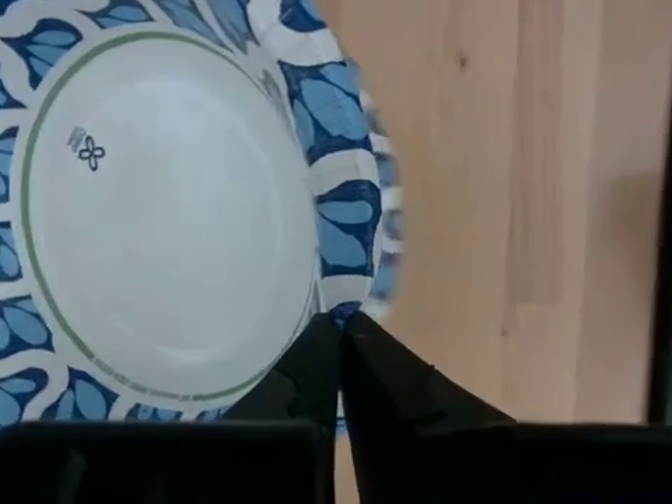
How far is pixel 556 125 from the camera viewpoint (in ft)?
0.871

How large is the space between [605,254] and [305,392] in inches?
10.39

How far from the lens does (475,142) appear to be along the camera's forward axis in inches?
10.12

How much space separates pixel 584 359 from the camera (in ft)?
0.909

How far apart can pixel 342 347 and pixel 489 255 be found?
19.3 cm

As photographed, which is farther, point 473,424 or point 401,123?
point 401,123

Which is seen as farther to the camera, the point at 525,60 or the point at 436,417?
the point at 525,60

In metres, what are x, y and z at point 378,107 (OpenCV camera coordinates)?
(0.022, -0.077, 0.246)

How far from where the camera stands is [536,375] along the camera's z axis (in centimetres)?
27.2

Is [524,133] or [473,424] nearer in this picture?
[473,424]

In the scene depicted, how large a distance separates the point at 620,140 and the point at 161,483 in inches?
12.14

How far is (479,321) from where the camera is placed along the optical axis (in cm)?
26.4

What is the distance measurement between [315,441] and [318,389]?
31mm

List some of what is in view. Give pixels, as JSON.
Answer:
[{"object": "blue-and-white rimmed bowl", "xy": [167, 210]}]

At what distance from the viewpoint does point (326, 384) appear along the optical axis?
7.1 centimetres

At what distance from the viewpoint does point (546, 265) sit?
26.9 cm

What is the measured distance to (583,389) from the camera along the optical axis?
0.912 ft

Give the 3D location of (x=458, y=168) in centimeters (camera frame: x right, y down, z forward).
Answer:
(6.7, -4.6, 25.6)
